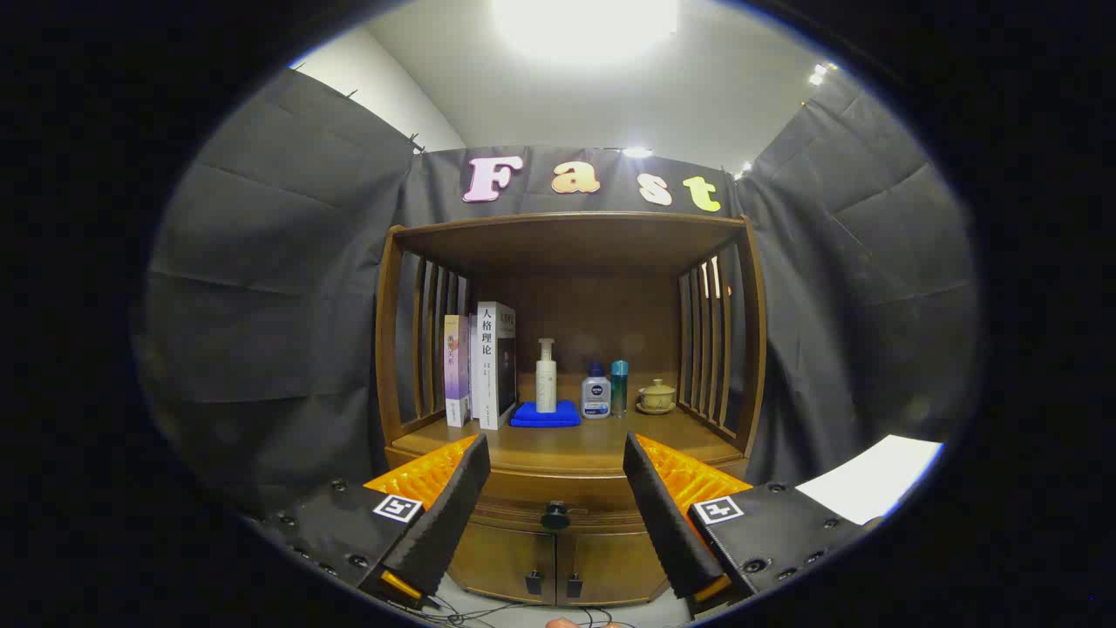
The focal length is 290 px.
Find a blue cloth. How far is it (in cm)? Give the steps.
Location: (563, 417)
Endpoints: (512, 416), (577, 413)
Span in the image = sqrt((577 - 512)^2 + (416 - 413)^2) = 65 px
Physical span: about 12.6 cm
Distance = focal length * physical span / span in the image = 290 * 12.6 / 65 = 56.2 cm
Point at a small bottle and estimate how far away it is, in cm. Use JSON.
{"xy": [595, 386], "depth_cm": 56.4}
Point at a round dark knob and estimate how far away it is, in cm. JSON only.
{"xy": [555, 507], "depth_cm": 29.9}
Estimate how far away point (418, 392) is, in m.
0.456
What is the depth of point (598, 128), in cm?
189.2
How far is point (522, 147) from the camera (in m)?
1.233
